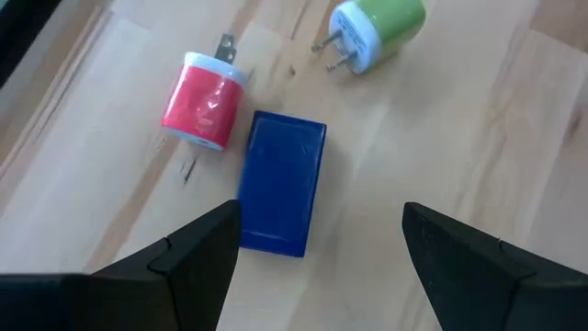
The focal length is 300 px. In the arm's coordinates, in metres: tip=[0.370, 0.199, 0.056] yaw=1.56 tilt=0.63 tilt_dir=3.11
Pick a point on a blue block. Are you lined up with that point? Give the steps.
Blue block: at (280, 182)
Spot straight below the gripper: (315, 227)
Gap right in the picture ≈ -0.016 m
Gap up in the picture ≈ 0.018 m
Picture right, in the arm's axes = (cos(yaw), sin(yaw)) = (cos(1.56), sin(1.56)) = (0.011, 1.000)
Picture up, in the arm's axes = (-sin(yaw), cos(yaw)) = (-1.000, 0.011)
Move = gap right × picture right + gap up × picture up = -0.016 × (0.011, 1.000) + 0.018 × (-1.000, 0.011) = (-0.018, -0.016) m
Goal = tip + move = (0.370, 0.199) + (-0.018, -0.016) = (0.352, 0.183) m
Length of the move = √((-0.018)² + (-0.016)²) = 0.024 m
Lined up (within 0.02 m)? 0.024 ≥ 0.02, so no
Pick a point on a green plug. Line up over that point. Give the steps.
Green plug: at (378, 28)
Spot straight below the gripper: (315, 227)
Gap right in the picture ≈ 0.027 m
Gap up in the picture ≈ 0.082 m
Picture right, in the arm's axes = (cos(yaw), sin(yaw)) = (cos(1.56), sin(1.56)) = (0.011, 1.000)
Picture up, in the arm's axes = (-sin(yaw), cos(yaw)) = (-1.000, 0.011)
Move = gap right × picture right + gap up × picture up = 0.027 × (0.011, 1.000) + 0.082 × (-1.000, 0.011) = (-0.082, 0.028) m
Goal = tip + move = (0.370, 0.199) + (-0.082, 0.028) = (0.288, 0.227) m
Length of the move = √((-0.082)² + 0.028²) = 0.087 m
Lined up before moving (within 0.02 m)? 0.087 ≥ 0.02, so no
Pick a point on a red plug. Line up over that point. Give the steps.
Red plug: at (204, 102)
Spot straight below the gripper: (315, 227)
Gap right in the picture ≈ -0.048 m
Gap up in the picture ≈ 0.046 m
Picture right, in the arm's axes = (cos(yaw), sin(yaw)) = (cos(1.56), sin(1.56)) = (0.011, 1.000)
Picture up, in the arm's axes = (-sin(yaw), cos(yaw)) = (-1.000, 0.011)
Move = gap right × picture right + gap up × picture up = -0.048 × (0.011, 1.000) + 0.046 × (-1.000, 0.011) = (-0.047, -0.047) m
Goal = tip + move = (0.370, 0.199) + (-0.047, -0.047) = (0.323, 0.152) m
Length of the move = √((-0.047)² + (-0.047)²) = 0.066 m
Lined up before moving (within 0.02 m)? 0.066 ≥ 0.02, so no
